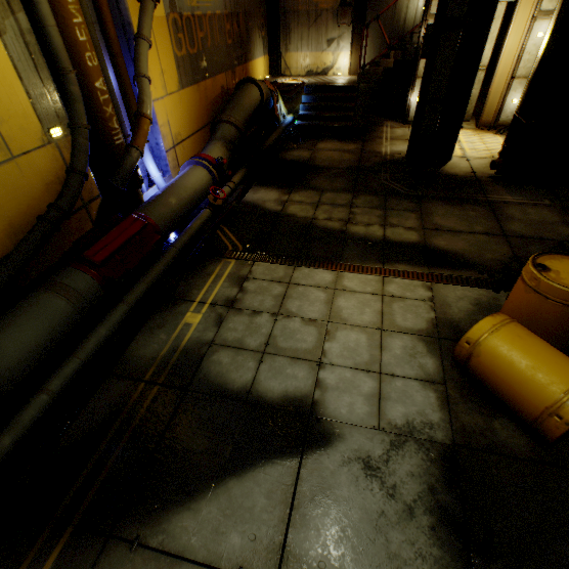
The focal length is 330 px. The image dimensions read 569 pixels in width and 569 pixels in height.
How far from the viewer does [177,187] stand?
22.0 ft

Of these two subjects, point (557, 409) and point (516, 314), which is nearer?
point (557, 409)

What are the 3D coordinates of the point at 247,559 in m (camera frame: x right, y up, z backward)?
(-0.31, -2.28, -2.60)

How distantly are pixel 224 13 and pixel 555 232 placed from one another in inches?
417

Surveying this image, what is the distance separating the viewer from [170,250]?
226 inches

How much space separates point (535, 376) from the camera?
3097 millimetres

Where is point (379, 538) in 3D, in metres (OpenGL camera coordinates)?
(0.81, -2.17, -2.69)

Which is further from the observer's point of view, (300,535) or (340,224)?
(340,224)

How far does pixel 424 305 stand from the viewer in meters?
4.93

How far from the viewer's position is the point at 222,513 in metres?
2.87

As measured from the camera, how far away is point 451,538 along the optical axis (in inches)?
105

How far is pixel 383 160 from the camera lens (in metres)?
9.78

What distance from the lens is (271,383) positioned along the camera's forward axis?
3928 millimetres

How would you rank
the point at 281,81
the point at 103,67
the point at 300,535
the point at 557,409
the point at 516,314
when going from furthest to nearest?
the point at 281,81
the point at 103,67
the point at 516,314
the point at 557,409
the point at 300,535

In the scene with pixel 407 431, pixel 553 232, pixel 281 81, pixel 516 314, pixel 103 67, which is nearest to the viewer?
pixel 407 431

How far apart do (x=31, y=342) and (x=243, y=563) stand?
129 inches

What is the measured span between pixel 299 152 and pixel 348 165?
181cm

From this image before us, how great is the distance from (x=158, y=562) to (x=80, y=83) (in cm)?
652

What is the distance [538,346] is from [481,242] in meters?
3.49

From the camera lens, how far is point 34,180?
4897mm

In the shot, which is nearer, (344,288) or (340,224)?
(344,288)

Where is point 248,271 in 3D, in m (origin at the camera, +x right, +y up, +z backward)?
(-0.63, 0.20, -5.71)

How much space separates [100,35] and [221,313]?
5.87 metres
